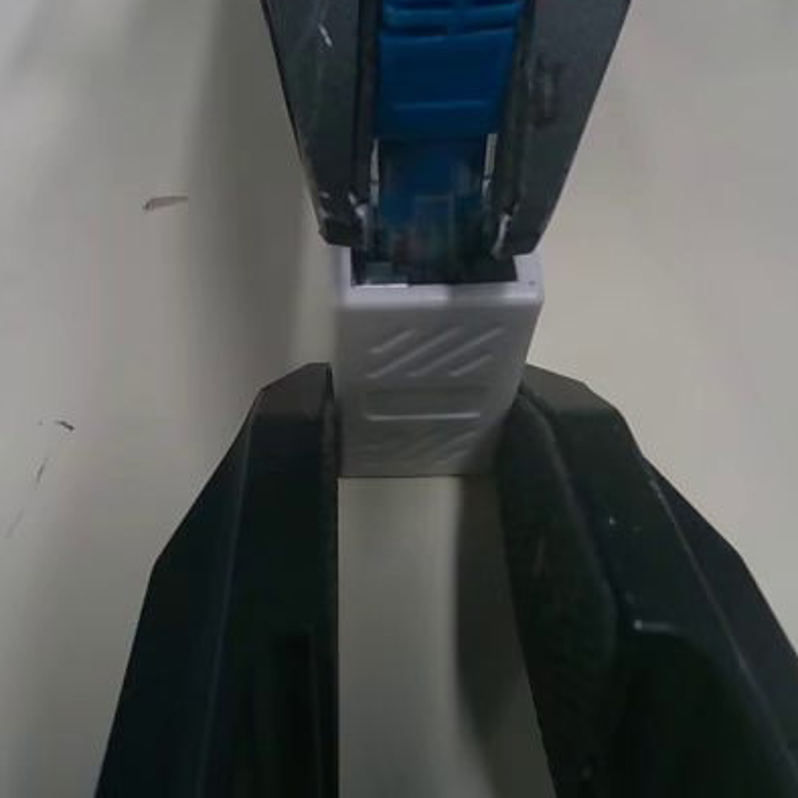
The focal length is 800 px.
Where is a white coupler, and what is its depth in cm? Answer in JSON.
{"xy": [436, 369], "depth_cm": 7.9}
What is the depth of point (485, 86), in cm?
6.6
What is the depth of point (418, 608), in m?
0.088
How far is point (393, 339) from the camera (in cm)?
7.6
